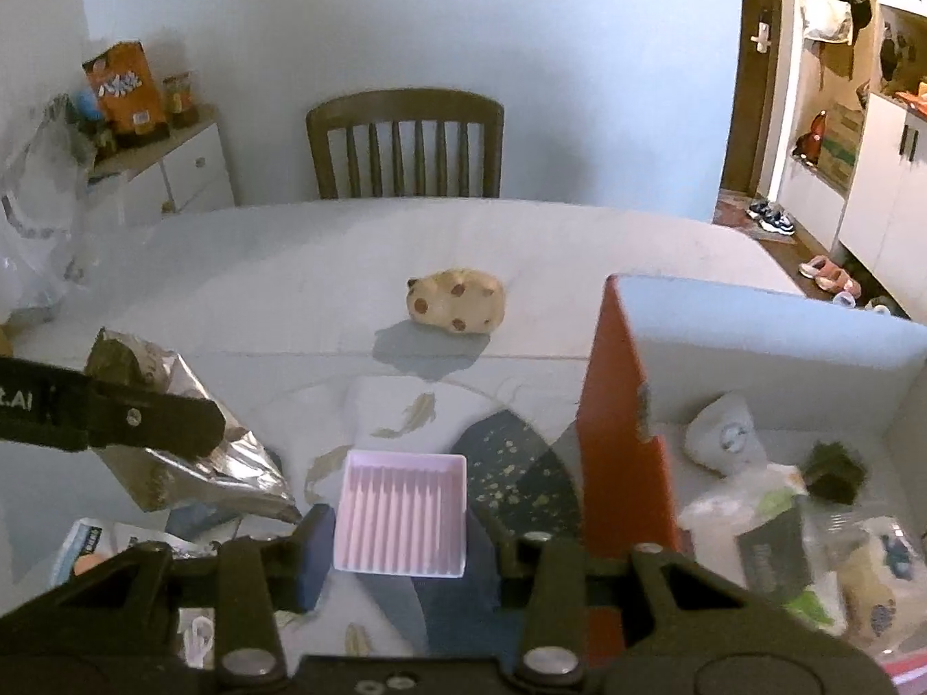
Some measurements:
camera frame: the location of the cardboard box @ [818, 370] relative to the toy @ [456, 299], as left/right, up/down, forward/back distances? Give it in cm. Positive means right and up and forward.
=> +23.4, -5.3, -11.0
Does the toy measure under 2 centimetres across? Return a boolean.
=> False
